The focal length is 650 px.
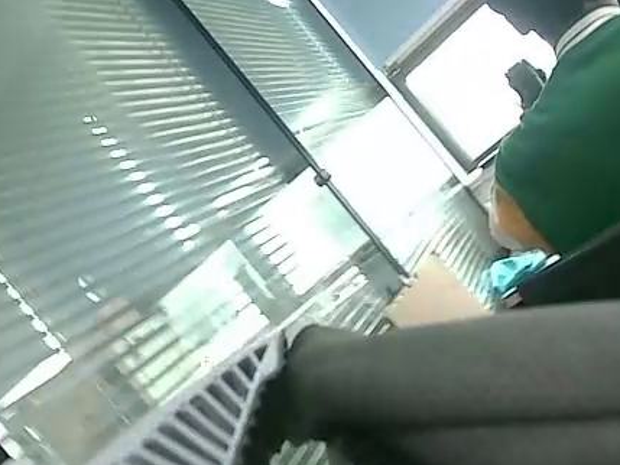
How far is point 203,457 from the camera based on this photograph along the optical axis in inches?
3.80

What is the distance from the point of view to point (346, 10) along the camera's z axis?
3033mm

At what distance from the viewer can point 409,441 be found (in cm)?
10.2

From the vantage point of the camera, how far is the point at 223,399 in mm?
110

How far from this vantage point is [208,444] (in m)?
0.099

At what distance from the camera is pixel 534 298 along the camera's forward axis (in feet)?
2.337

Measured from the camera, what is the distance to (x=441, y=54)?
10.043 ft

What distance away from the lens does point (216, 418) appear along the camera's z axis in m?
0.105

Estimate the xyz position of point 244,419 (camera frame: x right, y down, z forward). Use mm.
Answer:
(-10, 30, 105)

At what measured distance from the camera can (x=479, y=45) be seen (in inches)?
118.47
